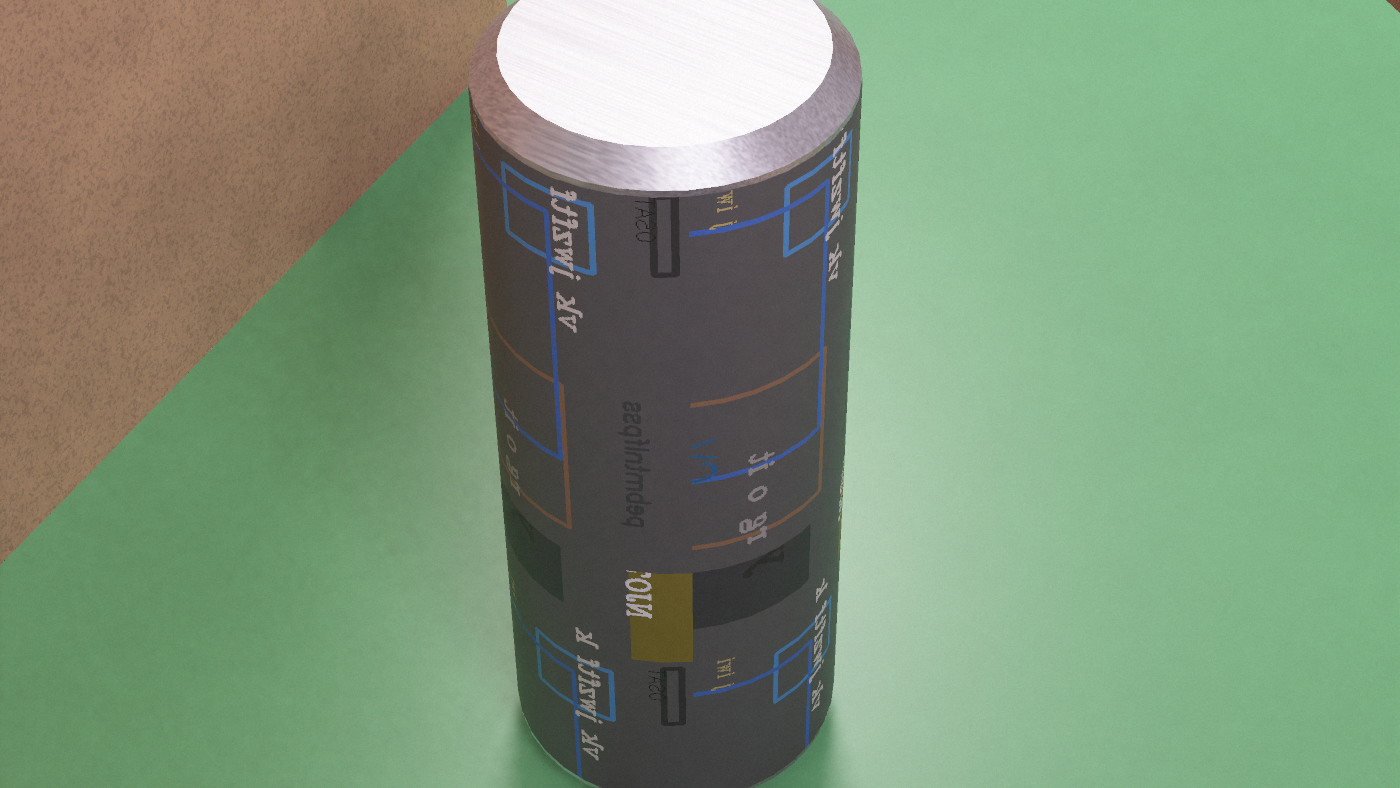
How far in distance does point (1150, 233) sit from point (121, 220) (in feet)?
0.68

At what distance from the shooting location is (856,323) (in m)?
0.50

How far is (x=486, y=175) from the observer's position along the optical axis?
1.117 feet

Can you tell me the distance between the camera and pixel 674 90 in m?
0.33

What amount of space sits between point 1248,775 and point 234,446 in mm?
194

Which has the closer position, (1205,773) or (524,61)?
(524,61)

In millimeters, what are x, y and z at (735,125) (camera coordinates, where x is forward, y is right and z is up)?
(327, 5, 34)

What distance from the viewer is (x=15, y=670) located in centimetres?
43.6

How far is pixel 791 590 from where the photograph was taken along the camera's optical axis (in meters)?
0.39

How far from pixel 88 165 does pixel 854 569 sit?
0.15 meters

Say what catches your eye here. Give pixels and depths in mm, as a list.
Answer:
- can [670,372]: 345 mm

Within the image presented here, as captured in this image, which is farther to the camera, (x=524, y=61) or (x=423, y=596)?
(x=423, y=596)

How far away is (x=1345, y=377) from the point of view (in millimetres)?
488

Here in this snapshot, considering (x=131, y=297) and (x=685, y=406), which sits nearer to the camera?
(x=685, y=406)

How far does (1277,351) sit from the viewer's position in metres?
0.49

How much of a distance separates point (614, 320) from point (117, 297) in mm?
154

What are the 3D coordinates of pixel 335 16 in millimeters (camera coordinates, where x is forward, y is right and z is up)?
(498, -71, 74)

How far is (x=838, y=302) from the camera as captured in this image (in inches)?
14.02
